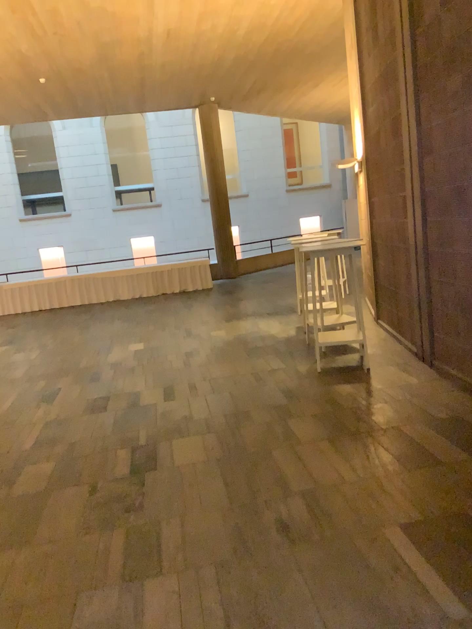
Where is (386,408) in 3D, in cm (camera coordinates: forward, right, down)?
(391, 113, 75)

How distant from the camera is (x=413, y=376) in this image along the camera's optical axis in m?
4.56

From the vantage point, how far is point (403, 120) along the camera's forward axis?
472 centimetres

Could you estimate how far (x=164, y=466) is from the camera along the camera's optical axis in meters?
3.36

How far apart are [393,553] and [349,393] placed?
2102mm

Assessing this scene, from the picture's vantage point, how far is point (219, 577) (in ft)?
7.34

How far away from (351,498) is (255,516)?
0.51 meters

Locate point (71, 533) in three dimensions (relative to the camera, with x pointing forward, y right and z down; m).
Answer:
(2.72, -0.85, 1.17)

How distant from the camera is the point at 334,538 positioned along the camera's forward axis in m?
2.41

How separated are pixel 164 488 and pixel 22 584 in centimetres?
92

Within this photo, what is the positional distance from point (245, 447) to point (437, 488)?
1.27m

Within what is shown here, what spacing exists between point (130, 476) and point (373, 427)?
5.43 ft

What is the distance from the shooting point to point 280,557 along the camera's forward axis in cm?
232

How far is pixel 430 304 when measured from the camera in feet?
15.4

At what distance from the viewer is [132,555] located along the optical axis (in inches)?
97.0

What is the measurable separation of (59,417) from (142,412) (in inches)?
30.1

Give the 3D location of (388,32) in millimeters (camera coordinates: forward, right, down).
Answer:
(4672, 1372, -2464)

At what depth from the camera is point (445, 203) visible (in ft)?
13.6
